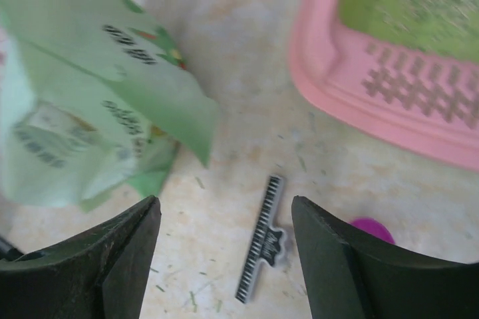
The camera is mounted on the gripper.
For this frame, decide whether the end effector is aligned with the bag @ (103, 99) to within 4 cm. no
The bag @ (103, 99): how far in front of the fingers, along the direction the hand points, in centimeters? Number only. 8
